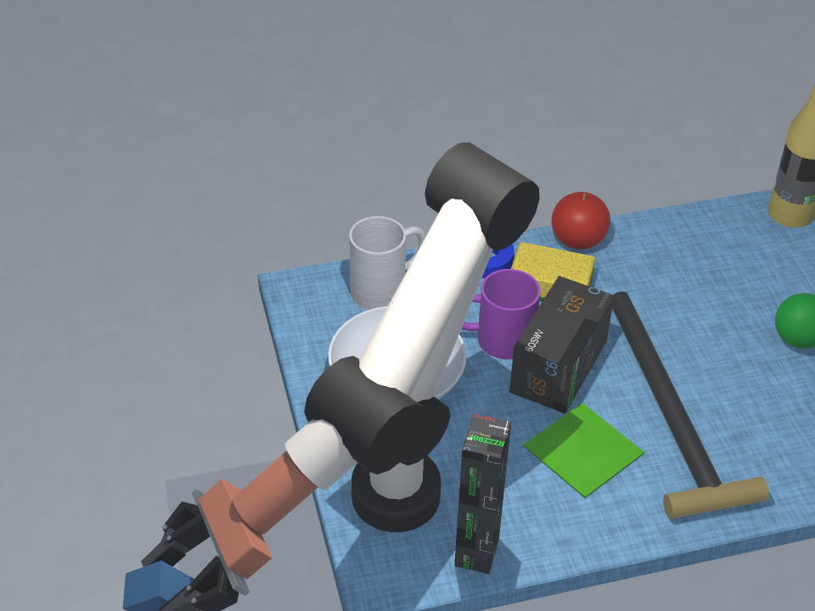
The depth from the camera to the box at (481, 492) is 1.34 metres.
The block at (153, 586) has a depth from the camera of 1.22 metres.
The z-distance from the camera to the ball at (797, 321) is 1.62 metres.
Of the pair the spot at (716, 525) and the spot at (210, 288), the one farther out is the spot at (210, 288).
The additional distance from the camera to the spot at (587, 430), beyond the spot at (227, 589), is 0.37 metres.
